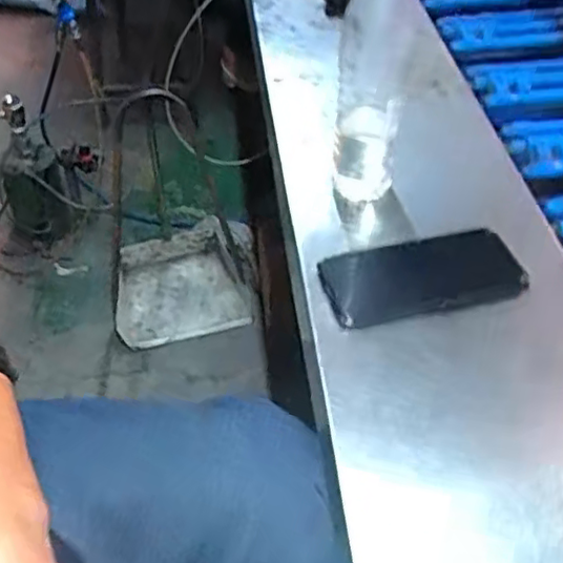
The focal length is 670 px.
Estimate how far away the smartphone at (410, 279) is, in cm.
57.4
